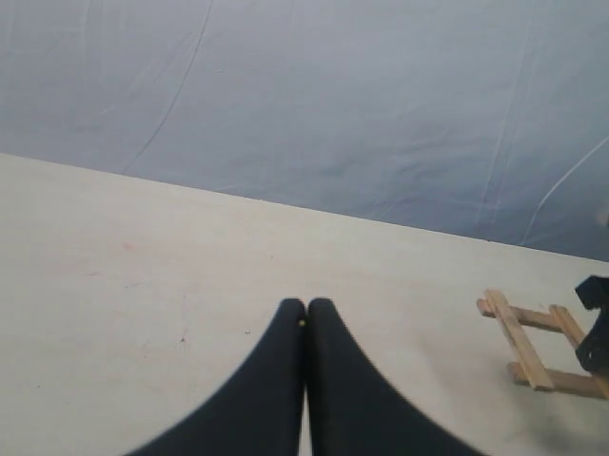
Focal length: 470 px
1. Tell me: point <580, 17> or point <356, 361>, which is nearer the camera?
point <356, 361>
2. Point <219, 63> — depth in millimeters? A rough figure will do.
767
3. Not the pixel distance, the real one: how far is point <386, 78> from point <465, 302> in millimeters? A rough figure will do.
423
4. Is point <465, 302> more distant from the camera than 390 mm?
Yep.
5. I want to know how far point <405, 110> is from the camera. Use millimeters. A rough figure will do.
863
6. Any idea how far point <219, 63> is from point <580, 17> in millimeters? A rough figure will do.
654
